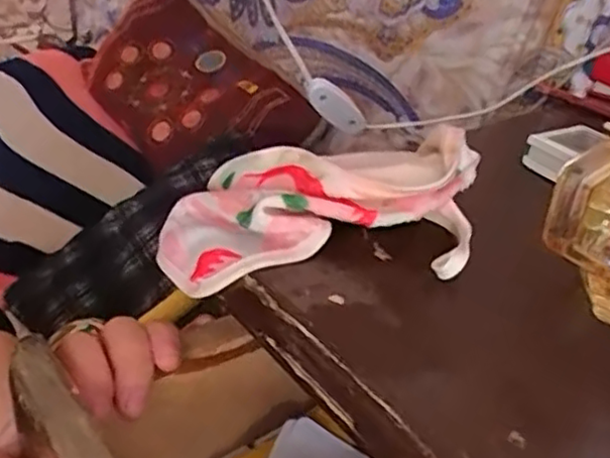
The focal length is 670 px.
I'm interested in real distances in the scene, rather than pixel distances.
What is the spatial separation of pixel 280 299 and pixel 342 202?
55 millimetres

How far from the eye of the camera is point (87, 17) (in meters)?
1.210

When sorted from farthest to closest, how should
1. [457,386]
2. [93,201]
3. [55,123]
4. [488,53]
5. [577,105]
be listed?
1. [55,123]
2. [93,201]
3. [488,53]
4. [577,105]
5. [457,386]

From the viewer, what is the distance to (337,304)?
28.1cm

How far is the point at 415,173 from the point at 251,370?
139 mm

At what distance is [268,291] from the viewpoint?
285 millimetres

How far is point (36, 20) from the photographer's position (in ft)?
3.981

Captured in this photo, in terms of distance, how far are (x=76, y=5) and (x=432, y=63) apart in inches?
32.24

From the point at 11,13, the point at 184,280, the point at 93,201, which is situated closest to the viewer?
the point at 184,280

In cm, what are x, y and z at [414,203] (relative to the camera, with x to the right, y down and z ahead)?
(5.1, -1.2, 31.1)

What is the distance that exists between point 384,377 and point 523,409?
50mm

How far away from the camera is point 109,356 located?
0.303 metres

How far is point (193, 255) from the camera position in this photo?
0.315m

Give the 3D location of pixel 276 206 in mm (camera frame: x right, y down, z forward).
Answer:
(-12, -10, 298)

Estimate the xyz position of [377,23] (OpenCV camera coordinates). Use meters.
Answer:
(0.073, -0.206, 0.678)

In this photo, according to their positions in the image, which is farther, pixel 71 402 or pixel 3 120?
pixel 3 120

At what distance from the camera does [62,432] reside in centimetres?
25.4

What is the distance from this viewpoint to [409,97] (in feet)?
2.188

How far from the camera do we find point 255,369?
363mm

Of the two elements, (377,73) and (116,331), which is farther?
(377,73)

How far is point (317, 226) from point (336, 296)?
36 mm

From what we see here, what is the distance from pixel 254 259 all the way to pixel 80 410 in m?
0.093

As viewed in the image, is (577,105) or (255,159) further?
(577,105)
